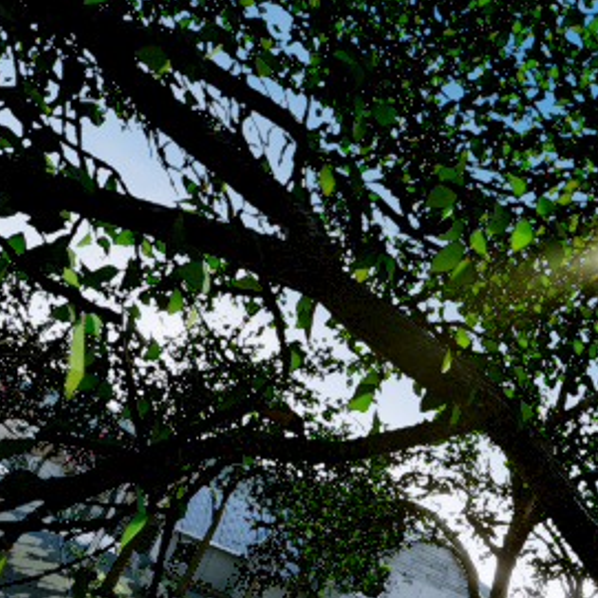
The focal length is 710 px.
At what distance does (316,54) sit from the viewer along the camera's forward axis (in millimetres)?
9068

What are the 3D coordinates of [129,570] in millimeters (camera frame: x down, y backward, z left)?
(17755, -47518, 10373)

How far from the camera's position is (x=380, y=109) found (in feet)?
11.7

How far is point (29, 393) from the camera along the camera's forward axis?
412 cm

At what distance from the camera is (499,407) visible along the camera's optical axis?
142 inches

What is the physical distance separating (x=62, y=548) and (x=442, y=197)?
1927 inches

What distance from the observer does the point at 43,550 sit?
1679 inches

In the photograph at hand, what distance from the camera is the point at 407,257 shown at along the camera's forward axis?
32.7ft

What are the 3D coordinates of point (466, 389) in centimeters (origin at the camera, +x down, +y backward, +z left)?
(48, -357, -89)

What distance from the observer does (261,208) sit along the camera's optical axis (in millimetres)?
3694

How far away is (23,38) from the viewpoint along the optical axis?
3.65 meters

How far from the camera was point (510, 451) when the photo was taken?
3734mm

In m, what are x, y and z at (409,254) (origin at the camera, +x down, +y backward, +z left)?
(-0.59, -9.91, -1.63)
